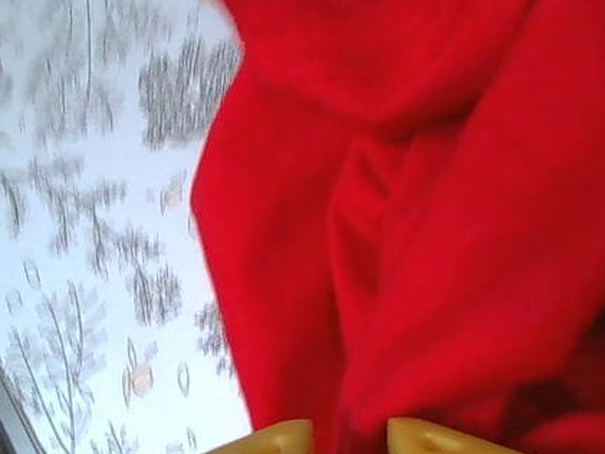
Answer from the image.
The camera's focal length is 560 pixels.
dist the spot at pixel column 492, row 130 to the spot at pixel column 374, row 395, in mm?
53 millimeters

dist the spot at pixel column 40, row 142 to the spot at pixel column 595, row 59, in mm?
212 millimeters

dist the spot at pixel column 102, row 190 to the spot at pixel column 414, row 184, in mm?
124 millimeters

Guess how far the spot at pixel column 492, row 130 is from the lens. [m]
0.103 meters

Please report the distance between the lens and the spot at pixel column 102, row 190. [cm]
21.4 centimeters

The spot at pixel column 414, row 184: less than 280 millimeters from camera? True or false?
true

